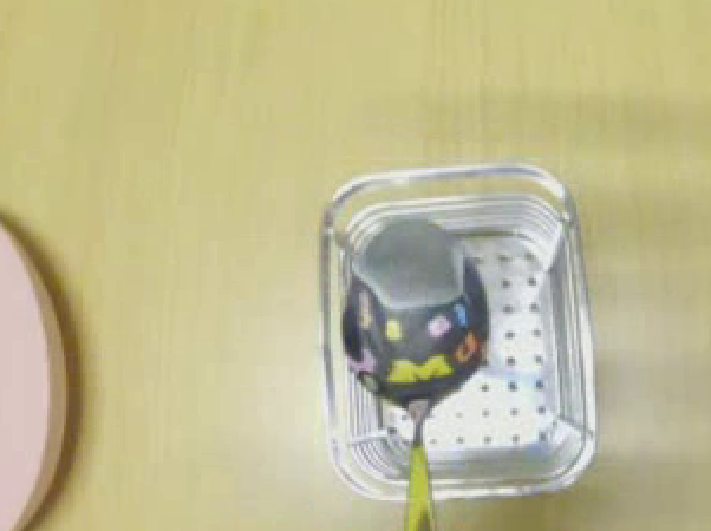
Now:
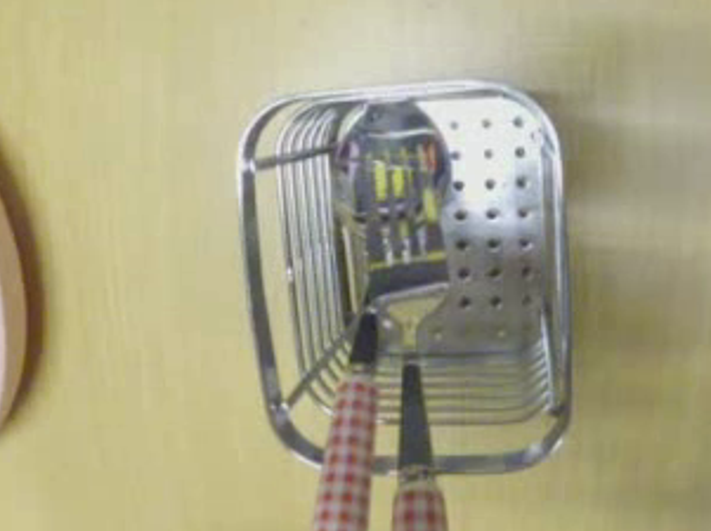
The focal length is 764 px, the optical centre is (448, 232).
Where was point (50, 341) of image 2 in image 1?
[83, 454]
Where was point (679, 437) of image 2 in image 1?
out of view
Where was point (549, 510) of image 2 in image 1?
out of view
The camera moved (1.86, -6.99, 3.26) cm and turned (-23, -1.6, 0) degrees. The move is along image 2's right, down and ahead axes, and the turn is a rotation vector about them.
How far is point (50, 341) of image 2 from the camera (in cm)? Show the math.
Same point in image 1: (83, 454)
Lens distortion: too large to triangulate
Depth ≈ 31.8 cm
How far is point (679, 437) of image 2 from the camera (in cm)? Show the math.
Same point in image 1: out of view, so can't triangulate
Depth ≈ 29.2 cm
